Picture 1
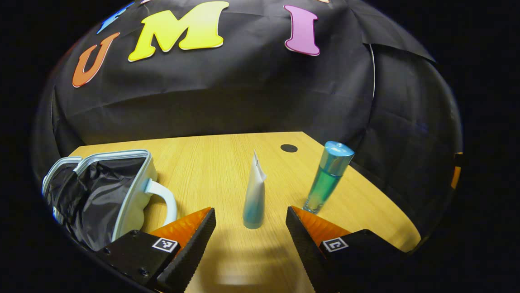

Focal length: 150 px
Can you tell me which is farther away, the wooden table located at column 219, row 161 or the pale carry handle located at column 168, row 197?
the wooden table
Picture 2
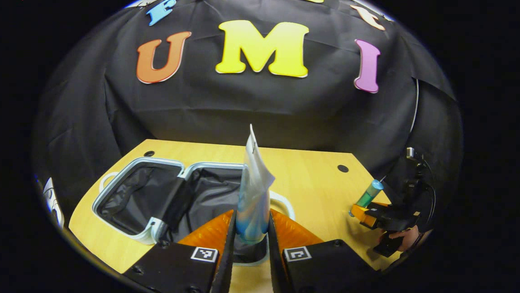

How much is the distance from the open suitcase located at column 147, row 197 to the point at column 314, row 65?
73.2 centimeters
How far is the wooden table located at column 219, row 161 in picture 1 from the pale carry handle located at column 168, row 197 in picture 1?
18.7 centimeters
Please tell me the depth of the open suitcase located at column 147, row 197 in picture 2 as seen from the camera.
25.5 centimeters
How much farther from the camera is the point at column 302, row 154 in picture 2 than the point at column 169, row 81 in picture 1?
28.0 centimeters
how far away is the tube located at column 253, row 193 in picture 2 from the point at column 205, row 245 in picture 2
5.6 centimeters
